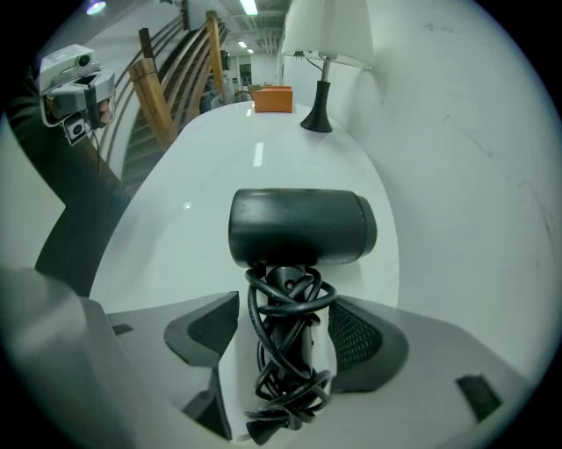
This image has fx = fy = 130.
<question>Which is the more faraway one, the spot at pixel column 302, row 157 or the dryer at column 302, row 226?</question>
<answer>I think the spot at pixel column 302, row 157.</answer>
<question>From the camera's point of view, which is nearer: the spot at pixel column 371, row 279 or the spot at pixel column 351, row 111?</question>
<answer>The spot at pixel column 371, row 279.</answer>
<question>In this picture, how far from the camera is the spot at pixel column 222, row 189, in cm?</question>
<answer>Roughly 20.8cm from the viewpoint.</answer>
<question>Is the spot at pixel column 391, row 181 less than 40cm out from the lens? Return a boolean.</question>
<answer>true</answer>
